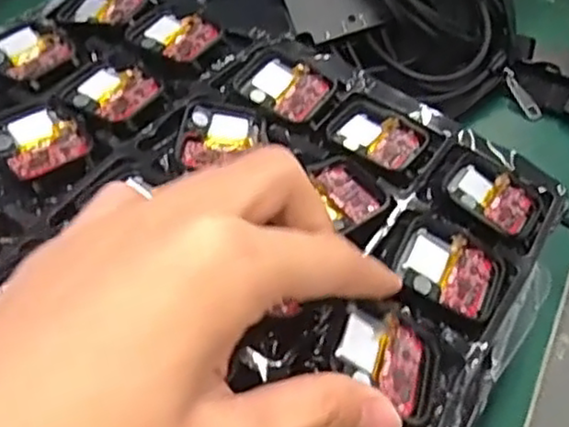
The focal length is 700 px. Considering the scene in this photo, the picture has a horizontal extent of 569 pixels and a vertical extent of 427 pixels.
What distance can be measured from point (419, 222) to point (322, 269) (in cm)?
8.8

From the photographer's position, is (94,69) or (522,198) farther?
(94,69)

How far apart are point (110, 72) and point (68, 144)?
51 millimetres

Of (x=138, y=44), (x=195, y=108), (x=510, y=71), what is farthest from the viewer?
(x=510, y=71)

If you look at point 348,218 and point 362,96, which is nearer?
point 348,218

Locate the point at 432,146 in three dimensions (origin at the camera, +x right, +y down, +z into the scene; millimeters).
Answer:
(69, -31, 325)

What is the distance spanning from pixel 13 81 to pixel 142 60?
59 mm

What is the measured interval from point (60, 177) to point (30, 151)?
0.059 ft

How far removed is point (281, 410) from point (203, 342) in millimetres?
39

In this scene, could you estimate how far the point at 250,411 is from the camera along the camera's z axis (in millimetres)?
185

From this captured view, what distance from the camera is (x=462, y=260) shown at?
279 millimetres

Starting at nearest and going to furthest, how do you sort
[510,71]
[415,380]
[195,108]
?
[415,380]
[195,108]
[510,71]

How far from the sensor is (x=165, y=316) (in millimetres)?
164

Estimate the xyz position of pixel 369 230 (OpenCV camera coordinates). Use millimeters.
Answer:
(36, 7, 291)

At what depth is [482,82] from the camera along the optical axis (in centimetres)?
47.4

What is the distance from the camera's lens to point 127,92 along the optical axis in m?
0.33

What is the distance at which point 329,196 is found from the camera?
0.30 metres

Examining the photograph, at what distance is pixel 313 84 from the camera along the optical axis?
33.4cm

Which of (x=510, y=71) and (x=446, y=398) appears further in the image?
(x=510, y=71)

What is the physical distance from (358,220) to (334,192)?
0.061 feet

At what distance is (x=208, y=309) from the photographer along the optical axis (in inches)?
6.59

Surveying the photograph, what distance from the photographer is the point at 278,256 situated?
18.6 centimetres

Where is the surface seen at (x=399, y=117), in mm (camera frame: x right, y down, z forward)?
(55, -46, 332)
